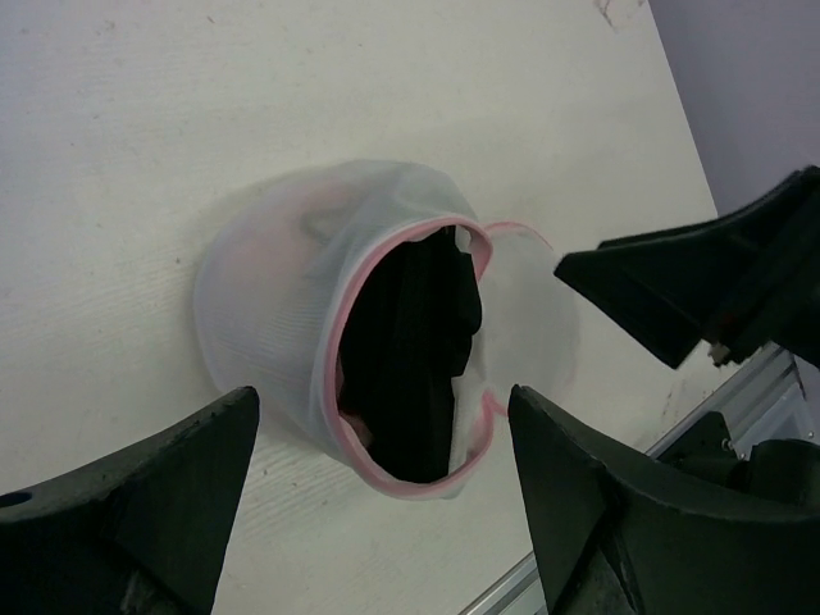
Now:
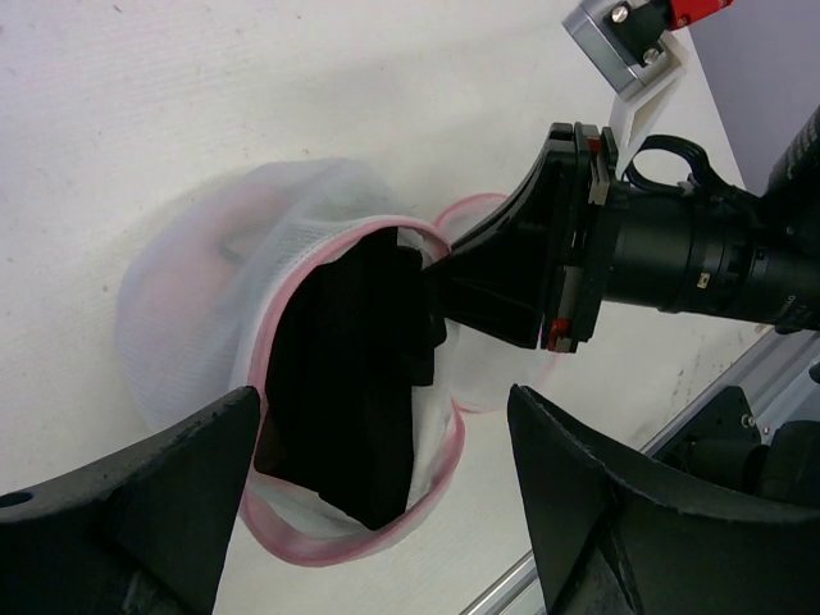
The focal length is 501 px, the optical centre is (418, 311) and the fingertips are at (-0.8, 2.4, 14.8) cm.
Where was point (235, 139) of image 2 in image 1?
[301, 140]
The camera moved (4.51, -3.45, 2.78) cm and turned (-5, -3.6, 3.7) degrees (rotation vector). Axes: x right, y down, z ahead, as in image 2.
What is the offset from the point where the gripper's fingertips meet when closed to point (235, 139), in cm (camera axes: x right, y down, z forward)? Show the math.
Match in image 1: (301, 140)
Lens distortion: small
With the camera's turn undone = (301, 140) rotated by (5, 3.6, -3.7) degrees = (318, 99)
Parallax in x = 318 - 235 = 83 px
Pixels from centre = 318 - 418 = -100 px
Depth = (focal length * move right - pixels from centre * move ahead) / parallax = (501 * 4.51 - (-100) * 2.78) / 83 = (2259.51 - (-278)) / 83 = 2537.51 / 83 = 30.6 cm
Right of the camera ≈ -11.3 cm
Down from the camera ≈ -10.6 cm
Offset = (right, down, depth) - fingertips = (-11.3, -10.6, 30.6) - (-0.8, 2.4, 14.8) = (-10.5, -13.0, 15.8) cm
Between the fingers? no
